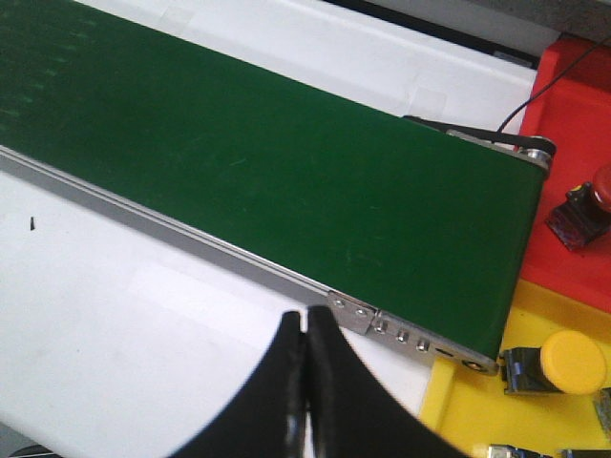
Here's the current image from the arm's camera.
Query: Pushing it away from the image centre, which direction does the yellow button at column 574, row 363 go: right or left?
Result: Right.
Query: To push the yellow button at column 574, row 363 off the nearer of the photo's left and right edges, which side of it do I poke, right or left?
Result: Left.
